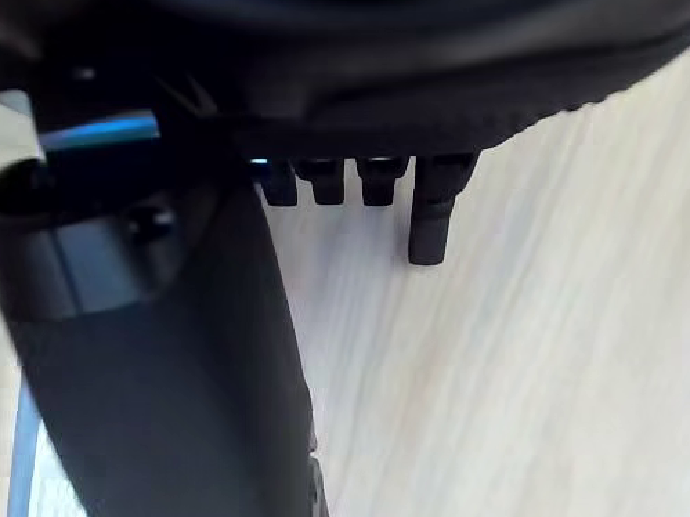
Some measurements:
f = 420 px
**Question:** Which is further off, pixel (683, 102) or pixel (152, 277)? Tell me briefly.
**Answer:** Pixel (683, 102) is the more distant one.

**Question:** distance camera pixel (296, 368)
I need it in centimetres. Tell me briefly.
**Answer:** Estimated at 8.5 centimeters.

**Question:** distance camera pixel (501, 408)
I need it in centimetres. Tell me briefly.
**Answer:** The camera is 17.4 centimeters from pixel (501, 408).

**Question:** What is the depth value of pixel (585, 278), in centimetres? Tell me briefly.
**Answer:** Close to 15.8 centimeters.

**Question:** please estimate depth for pixel (411, 267)
I need it in centimetres. Tell me briefly.
**Answer:** It's roughly 18.6 centimeters from the lens.

**Question:** Depth estimate for pixel (374, 444), please. I need it in centimetres. Tell me briefly.
**Answer:** Looks like 19.6 centimeters.

